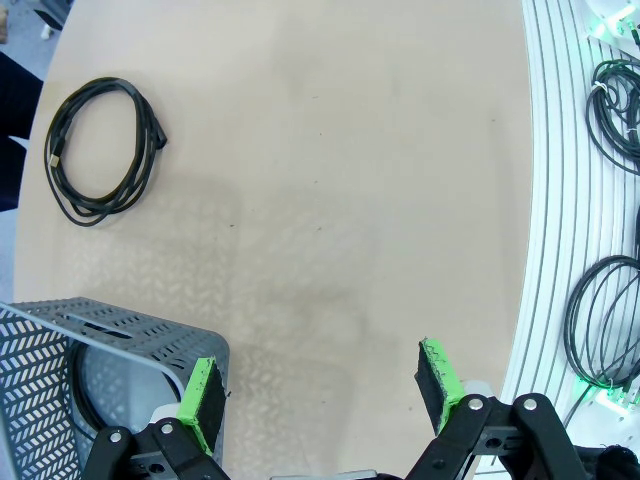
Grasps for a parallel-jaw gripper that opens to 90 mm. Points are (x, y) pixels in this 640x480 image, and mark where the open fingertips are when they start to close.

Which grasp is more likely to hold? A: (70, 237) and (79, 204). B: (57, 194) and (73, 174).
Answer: B

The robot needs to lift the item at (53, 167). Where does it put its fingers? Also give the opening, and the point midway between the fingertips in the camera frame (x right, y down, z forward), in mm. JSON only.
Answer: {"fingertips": [[74, 217], [85, 184]], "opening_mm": 39, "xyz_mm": [-266, -49, 339]}

